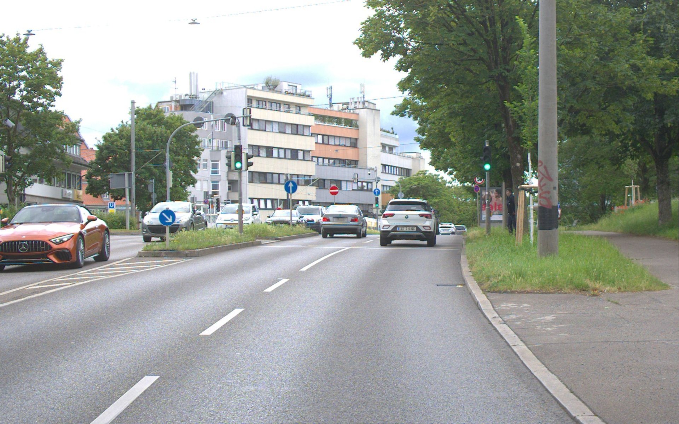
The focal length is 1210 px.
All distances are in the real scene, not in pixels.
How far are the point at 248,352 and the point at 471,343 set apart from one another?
2.58 m

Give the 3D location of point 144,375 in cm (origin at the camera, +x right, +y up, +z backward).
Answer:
(-160, -138, -1002)

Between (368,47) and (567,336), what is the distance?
67.1 ft

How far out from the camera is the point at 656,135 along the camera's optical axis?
140 feet

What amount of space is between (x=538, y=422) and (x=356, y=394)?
1.61 m

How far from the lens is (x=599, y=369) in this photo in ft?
34.8

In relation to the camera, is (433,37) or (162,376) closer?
(162,376)

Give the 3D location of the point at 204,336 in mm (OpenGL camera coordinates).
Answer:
(-1414, -1361, -12905)

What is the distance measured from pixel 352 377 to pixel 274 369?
779mm

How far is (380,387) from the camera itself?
31.8 feet

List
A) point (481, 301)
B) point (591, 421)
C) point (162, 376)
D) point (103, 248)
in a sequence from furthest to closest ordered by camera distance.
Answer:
point (103, 248)
point (481, 301)
point (162, 376)
point (591, 421)

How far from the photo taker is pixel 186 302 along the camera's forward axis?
16.7 meters

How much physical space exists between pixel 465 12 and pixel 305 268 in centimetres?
1035

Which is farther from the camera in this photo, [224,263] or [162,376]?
[224,263]

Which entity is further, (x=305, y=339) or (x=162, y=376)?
(x=305, y=339)

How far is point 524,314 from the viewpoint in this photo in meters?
15.5

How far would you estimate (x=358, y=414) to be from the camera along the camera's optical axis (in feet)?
27.7

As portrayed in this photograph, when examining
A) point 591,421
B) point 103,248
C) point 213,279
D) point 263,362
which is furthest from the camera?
point 103,248

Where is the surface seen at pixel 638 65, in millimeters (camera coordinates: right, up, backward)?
(8156, 3844, -32843)

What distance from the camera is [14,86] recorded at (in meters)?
79.1

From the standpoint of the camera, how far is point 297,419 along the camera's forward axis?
8.17 meters

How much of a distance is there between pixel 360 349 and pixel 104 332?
116 inches

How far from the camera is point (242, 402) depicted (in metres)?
8.87
